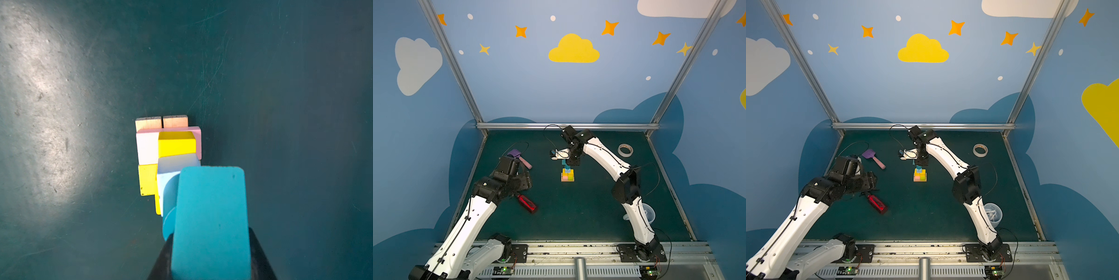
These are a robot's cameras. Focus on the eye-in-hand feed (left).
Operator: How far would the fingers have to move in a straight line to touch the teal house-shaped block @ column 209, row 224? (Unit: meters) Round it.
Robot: 0.03
